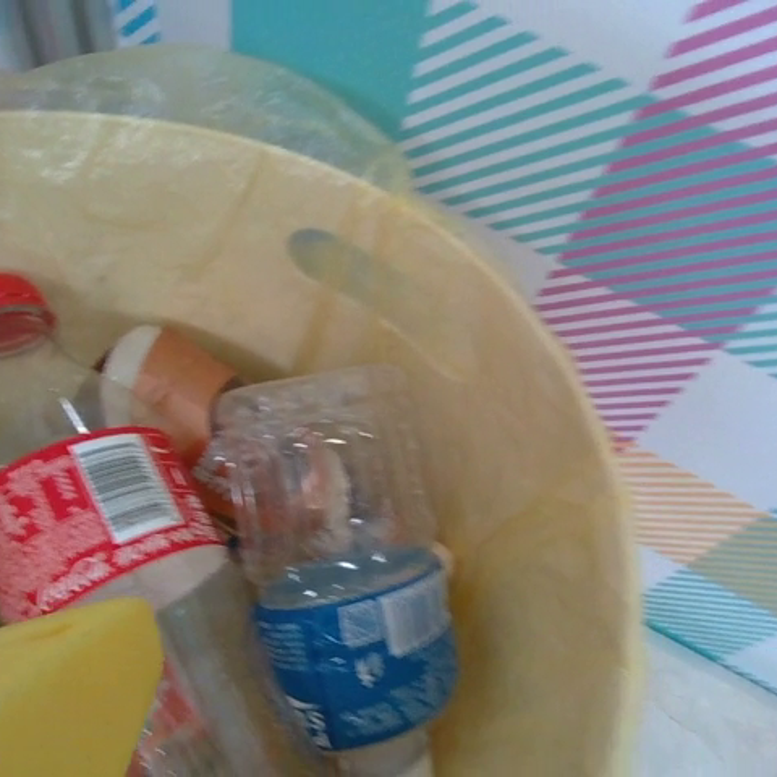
Horizontally, the gripper falls on this side of the blue-labelled bottle at pixel <343, 601> in the photo: right
direction to move the red-labelled bottle at pixel <84, 510> to reach the blue-labelled bottle at pixel <343, 601>, left or right: right
